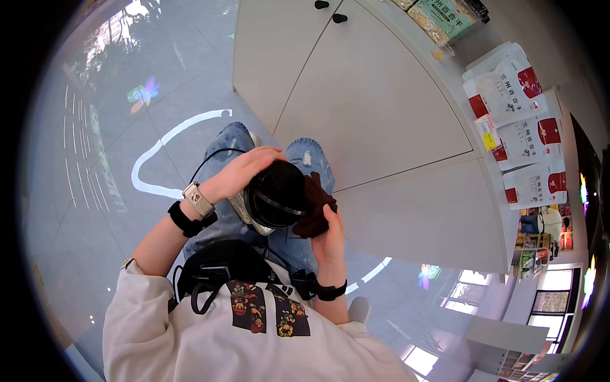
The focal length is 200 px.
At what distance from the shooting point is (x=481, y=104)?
0.899 feet

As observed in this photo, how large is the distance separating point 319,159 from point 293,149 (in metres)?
0.075

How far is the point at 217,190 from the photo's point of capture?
0.257 meters

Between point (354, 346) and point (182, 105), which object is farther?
point (182, 105)

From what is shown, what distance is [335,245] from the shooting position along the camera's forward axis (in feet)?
1.039

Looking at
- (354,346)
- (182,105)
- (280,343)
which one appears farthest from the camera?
(182,105)

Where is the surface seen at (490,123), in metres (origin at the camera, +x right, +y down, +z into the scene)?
(0.344, -0.145, 0.257)

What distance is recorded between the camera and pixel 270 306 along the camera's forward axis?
23.4 cm

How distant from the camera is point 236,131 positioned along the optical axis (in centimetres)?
47.6

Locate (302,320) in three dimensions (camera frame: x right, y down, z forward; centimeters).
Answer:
(-2.5, 18.3, 24.3)

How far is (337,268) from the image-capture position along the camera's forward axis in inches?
12.91

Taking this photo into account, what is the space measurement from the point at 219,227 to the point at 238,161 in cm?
19.6

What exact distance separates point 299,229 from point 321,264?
0.078 m

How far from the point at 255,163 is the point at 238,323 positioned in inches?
8.34

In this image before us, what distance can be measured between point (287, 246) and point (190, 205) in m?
0.249

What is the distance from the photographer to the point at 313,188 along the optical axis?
0.326 metres

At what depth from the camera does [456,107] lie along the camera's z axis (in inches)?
10.65

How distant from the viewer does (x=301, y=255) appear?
1.426 feet

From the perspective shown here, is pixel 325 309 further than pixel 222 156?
No

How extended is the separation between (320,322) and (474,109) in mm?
505

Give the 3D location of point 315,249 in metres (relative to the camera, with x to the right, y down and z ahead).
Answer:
(-0.007, 0.099, 0.346)

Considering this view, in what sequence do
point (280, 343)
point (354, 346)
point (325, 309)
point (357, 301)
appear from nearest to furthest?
point (280, 343)
point (354, 346)
point (325, 309)
point (357, 301)

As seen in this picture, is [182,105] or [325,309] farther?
[182,105]
